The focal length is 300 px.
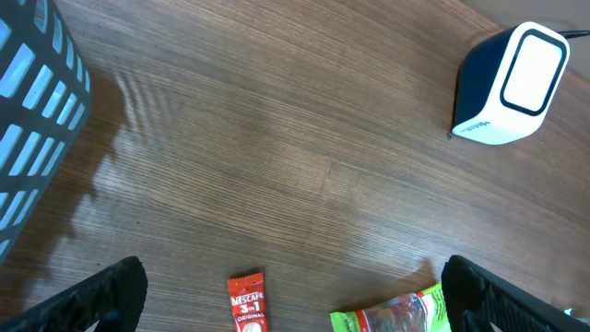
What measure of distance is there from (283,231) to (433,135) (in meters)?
0.226

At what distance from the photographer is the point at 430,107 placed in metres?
0.381

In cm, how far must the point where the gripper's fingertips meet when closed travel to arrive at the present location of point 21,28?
18.6

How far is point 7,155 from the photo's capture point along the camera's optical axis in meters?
0.176

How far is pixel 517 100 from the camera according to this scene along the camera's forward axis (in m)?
0.334

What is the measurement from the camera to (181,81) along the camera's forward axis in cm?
29.2

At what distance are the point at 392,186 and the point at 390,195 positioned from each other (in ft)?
0.037

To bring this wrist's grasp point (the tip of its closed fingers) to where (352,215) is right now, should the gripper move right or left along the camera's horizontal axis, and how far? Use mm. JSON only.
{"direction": "right", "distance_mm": 63}

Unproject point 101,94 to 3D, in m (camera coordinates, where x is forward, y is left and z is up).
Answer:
(0.270, 0.177, 0.066)

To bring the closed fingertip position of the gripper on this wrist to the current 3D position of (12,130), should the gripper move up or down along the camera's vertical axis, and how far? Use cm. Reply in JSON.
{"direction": "up", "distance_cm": 5.5}

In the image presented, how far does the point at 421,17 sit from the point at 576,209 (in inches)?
14.52

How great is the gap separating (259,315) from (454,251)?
0.249 metres

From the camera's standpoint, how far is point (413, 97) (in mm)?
375

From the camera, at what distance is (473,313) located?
3.17 inches

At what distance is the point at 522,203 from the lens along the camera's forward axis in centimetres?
41.2

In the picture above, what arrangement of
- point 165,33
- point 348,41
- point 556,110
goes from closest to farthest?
point 165,33
point 348,41
point 556,110

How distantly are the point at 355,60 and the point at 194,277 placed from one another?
0.960 feet

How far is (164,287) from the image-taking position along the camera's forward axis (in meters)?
0.269

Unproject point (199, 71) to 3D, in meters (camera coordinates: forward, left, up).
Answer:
(0.298, 0.097, 0.095)

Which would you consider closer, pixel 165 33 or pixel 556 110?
pixel 165 33

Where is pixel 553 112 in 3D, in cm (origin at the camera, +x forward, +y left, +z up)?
(45.0, -39.1, 8.2)

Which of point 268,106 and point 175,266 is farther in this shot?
point 268,106

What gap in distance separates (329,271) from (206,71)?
0.797 ft

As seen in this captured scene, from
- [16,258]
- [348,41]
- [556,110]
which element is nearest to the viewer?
[16,258]

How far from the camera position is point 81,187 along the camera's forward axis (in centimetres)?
25.8

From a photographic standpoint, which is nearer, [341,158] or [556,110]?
[341,158]

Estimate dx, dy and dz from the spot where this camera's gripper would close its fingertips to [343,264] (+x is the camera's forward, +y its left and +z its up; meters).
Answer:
(0.228, -0.051, -0.071)
